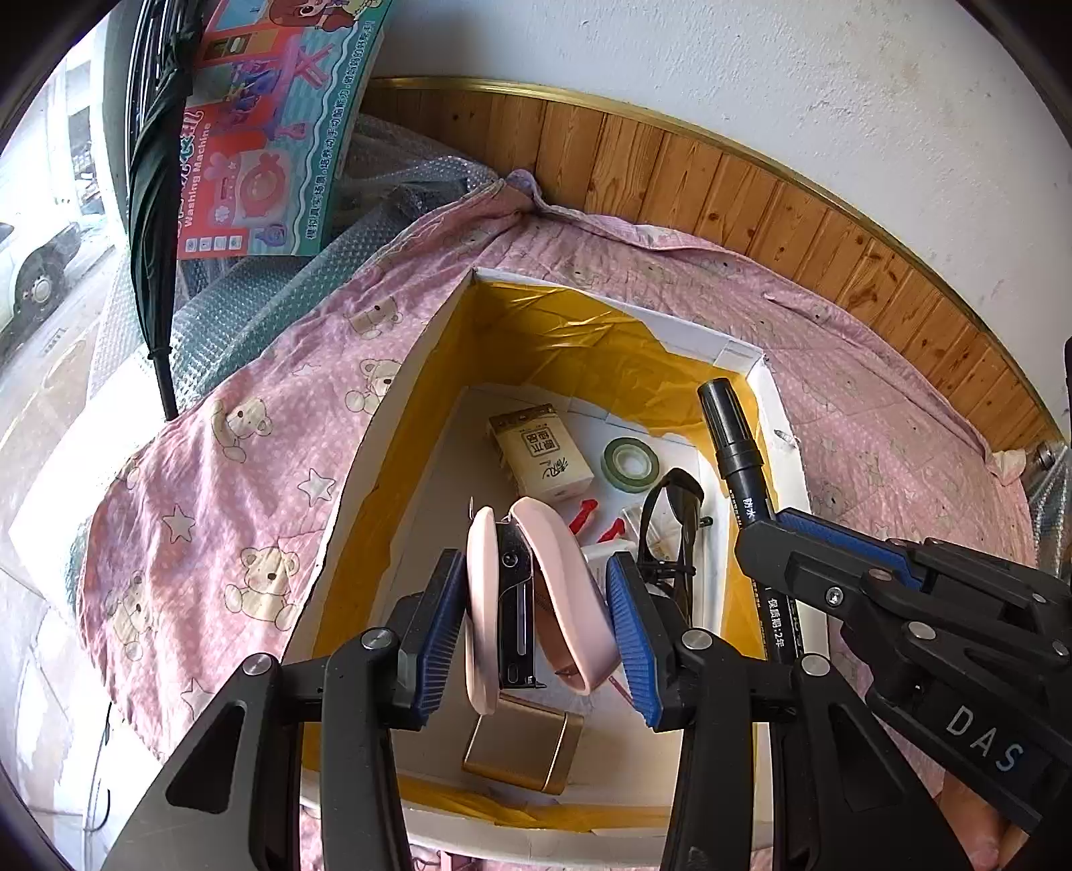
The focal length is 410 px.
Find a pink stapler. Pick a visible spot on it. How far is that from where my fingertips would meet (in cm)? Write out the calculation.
Where the fingertips would meet: pixel (535, 561), depth ≈ 13.1 cm
Pink stapler: pixel (526, 563), depth ≈ 11.0 cm
Forward = object depth - fingertip depth = 11.0 - 13.1 = -2.1 cm
Right of the fingertips ≈ -0.2 cm
Down from the fingertips ≈ -0.5 cm
Total distance = sqrt(forward^2 + right^2 + down^2) = sqrt((-2.1)^2 + (-0.2)^2 + (-0.5)^2) = 2.2 cm
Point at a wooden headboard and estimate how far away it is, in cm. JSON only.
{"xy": [627, 161], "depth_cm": 50.6}
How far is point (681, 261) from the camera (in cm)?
57.0
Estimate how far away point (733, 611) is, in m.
0.235
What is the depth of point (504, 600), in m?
0.106
